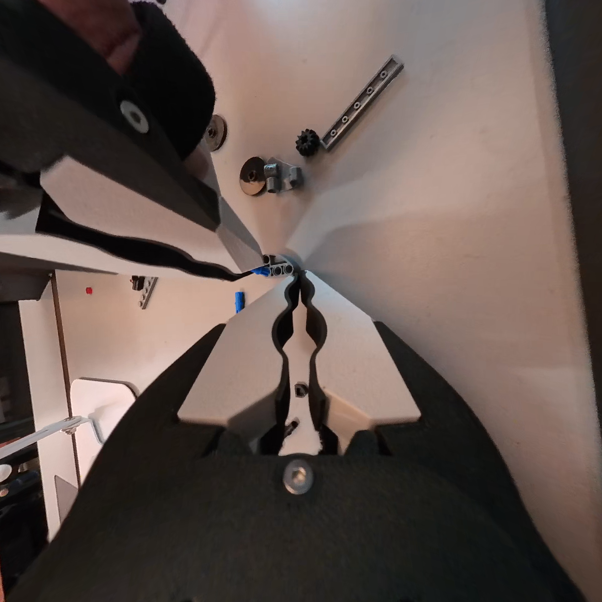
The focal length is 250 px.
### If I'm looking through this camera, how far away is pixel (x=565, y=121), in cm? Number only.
9.2

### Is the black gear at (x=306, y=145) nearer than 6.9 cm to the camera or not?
No.

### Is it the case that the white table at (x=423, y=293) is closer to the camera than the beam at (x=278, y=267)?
Yes.

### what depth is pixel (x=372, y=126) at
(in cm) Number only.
12.9

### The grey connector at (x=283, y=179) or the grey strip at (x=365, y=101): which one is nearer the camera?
grey strip

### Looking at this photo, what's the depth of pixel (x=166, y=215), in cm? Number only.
7.5

